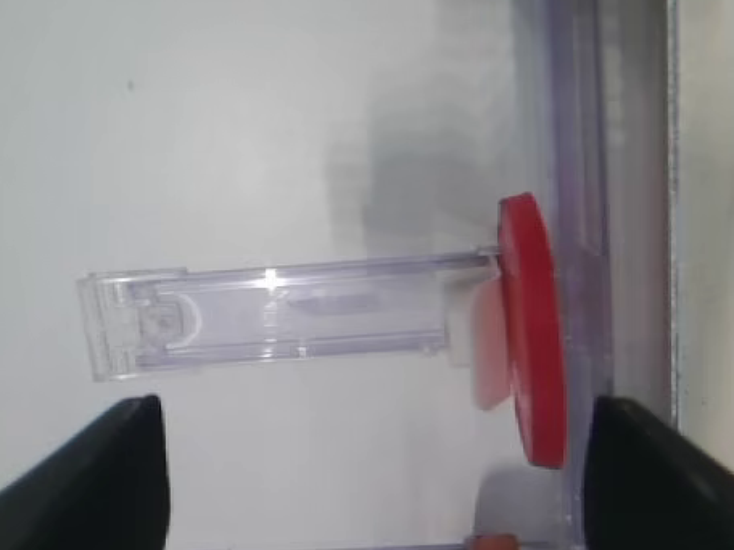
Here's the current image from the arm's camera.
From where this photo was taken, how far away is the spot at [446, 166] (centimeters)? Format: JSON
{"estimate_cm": 26.7}
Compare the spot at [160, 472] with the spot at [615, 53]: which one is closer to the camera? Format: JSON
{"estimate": "spot at [160, 472]"}
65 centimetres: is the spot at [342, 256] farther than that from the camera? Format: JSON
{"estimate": false}
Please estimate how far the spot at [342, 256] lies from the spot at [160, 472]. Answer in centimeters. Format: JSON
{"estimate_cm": 16.5}
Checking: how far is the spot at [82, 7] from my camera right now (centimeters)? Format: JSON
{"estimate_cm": 26.1}
